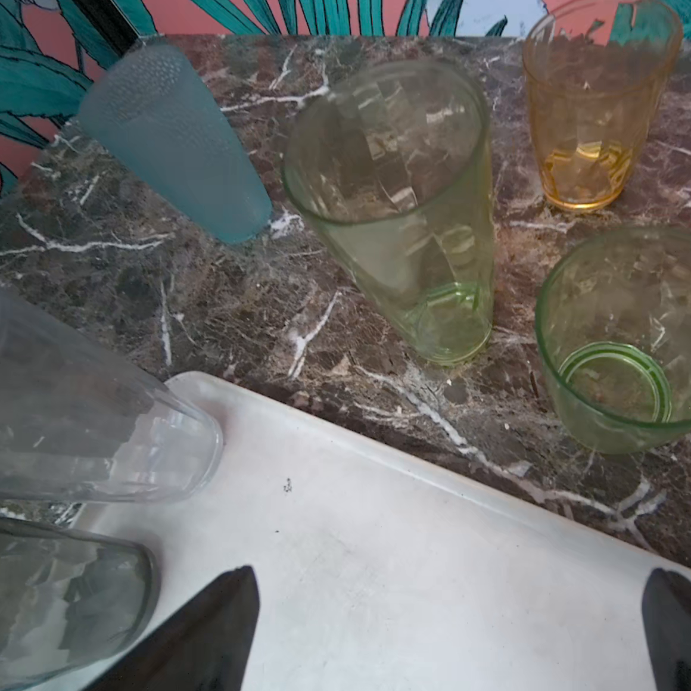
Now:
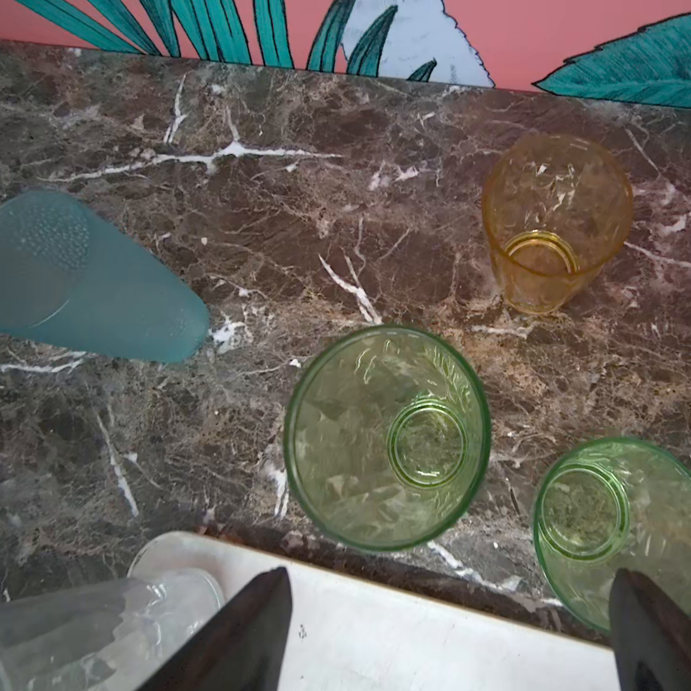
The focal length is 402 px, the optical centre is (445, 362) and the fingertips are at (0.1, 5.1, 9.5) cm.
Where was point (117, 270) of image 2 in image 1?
[200, 111]
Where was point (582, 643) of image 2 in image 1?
[598, 542]
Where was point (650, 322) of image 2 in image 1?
out of view
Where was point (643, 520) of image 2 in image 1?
[687, 412]
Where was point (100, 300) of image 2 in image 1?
[180, 129]
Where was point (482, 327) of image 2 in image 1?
[521, 222]
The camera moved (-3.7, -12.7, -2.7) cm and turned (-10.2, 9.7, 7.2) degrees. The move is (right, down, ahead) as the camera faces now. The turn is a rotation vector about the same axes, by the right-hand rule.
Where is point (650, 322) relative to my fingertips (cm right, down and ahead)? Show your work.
Match in image 1: out of view, so can't triangulate
Estimated depth ≈ 30.0 cm
Right of the camera ≈ 15.3 cm
Down from the camera ≈ -2.8 cm
Offset = (right, down, depth) - fingertips = (15.3, -2.8, 30.0) - (0.1, 5.1, 9.5) = (15.2, -7.9, 20.5) cm
Is that point where the fingertips would close? no
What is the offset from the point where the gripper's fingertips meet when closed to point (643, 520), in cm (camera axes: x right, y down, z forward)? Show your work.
Match in image 1: (687, 412)
Lens distortion: small
Corrected for the turn = (687, 412) rotated by (10.2, -9.7, -7.2) degrees = (602, 315)
Shift in y = 315 - 520 = -205 px
Pixels from centre = 315 - 362 = -47 px
Depth = (focal length × move down - pixels from centre × move ahead) / shift = (402 × (-12.7) - (-47) × (-2.7)) / (-205) = (-5105.4 - 126.9) / (-205) = -5232.3 / (-205) = 25.5 cm
Right of the camera ≈ 12.6 cm
Down from the camera ≈ 9.4 cm
Offset = (right, down, depth) - fingertips = (12.6, 9.4, 25.5) - (0.1, 5.1, 9.5) = (12.5, 4.3, 16.0) cm
Is that point where the fingertips would close? no
